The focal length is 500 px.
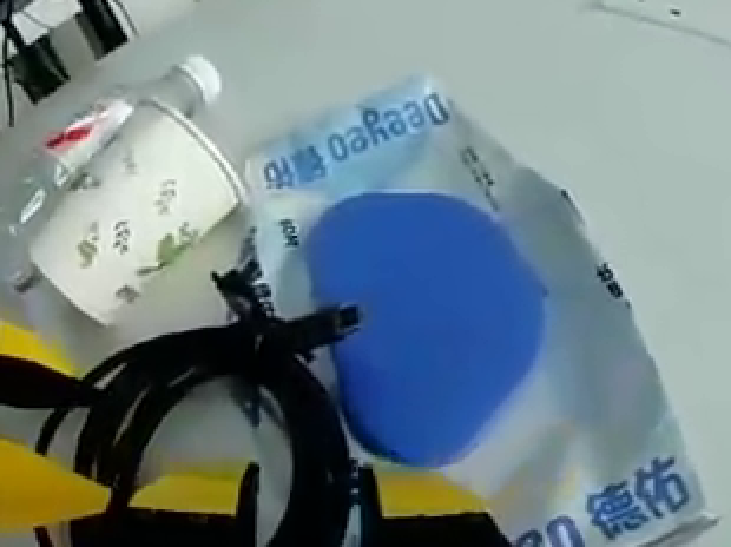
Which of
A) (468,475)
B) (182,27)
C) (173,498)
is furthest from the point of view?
(182,27)

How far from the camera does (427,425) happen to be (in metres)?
0.137

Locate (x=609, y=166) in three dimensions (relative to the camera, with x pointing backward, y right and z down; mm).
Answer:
(-201, 111, -46)

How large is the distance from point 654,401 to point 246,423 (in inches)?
5.02

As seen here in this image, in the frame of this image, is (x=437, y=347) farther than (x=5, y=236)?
No

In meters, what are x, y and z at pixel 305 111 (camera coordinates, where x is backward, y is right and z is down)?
(-0.278, -0.034, -0.094)

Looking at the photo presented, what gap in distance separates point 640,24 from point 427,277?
0.891ft

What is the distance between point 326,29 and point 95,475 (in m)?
0.345

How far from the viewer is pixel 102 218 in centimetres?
16.5

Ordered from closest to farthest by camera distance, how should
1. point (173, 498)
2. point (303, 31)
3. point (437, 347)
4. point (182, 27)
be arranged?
1. point (173, 498)
2. point (437, 347)
3. point (303, 31)
4. point (182, 27)

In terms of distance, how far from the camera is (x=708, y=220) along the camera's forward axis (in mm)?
171

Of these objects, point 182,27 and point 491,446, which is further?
point 182,27

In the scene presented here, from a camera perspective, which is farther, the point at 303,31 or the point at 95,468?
the point at 303,31

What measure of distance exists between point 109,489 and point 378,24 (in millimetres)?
345

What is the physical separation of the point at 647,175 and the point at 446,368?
5.21 inches

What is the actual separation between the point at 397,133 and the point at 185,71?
0.141 metres

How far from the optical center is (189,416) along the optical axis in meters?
0.162

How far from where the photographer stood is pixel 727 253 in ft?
0.521

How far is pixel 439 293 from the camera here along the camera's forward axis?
163mm

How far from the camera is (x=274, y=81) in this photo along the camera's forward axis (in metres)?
0.314

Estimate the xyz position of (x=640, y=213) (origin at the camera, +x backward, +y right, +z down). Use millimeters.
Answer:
(-181, 113, -23)

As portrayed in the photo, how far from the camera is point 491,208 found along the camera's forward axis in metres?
0.185

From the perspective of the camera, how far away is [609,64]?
254mm
